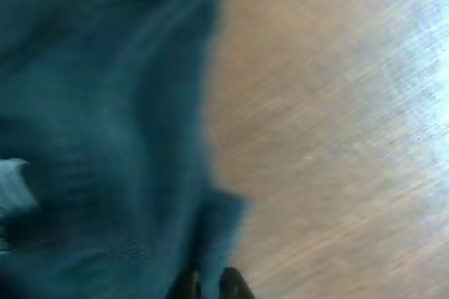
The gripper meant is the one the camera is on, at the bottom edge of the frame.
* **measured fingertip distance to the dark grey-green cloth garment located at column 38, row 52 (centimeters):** 12
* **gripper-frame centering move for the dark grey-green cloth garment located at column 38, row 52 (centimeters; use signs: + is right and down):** [-7, -3]
